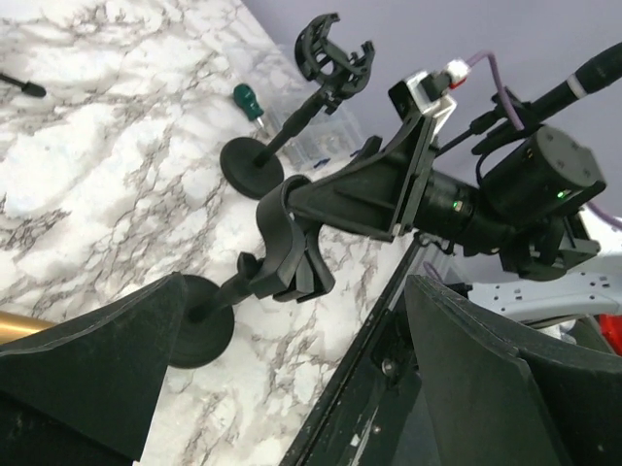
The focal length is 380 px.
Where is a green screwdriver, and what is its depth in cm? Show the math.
Position in the image: (245, 97)
Endpoints: (236, 85), (264, 127)
Span in pixels = sqrt((264 - 236)^2 + (127 - 85)^2) = 50 px
Real span: about 8.1 cm
Depth = focal length * real span / span in pixels = 380 * 8.1 / 50 = 61.6 cm
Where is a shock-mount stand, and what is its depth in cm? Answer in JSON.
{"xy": [251, 165], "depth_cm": 59.0}
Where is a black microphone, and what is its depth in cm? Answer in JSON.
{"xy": [601, 70], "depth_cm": 49.5}
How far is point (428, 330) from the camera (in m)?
0.121
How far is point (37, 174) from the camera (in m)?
0.409
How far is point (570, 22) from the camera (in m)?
0.588
